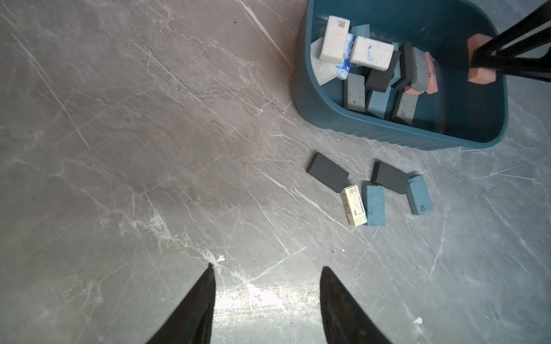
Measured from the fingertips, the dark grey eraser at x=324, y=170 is 6 inches away.
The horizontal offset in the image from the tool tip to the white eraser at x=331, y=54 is 3 inches right.
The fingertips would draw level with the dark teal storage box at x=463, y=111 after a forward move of 8 inches.
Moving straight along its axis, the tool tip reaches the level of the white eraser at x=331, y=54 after 7 inches.
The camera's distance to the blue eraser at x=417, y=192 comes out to 10 inches.
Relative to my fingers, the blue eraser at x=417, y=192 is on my right.
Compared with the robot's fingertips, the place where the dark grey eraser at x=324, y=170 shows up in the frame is higher.
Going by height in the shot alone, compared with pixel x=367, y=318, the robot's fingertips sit higher.
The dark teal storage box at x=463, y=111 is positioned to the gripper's right.
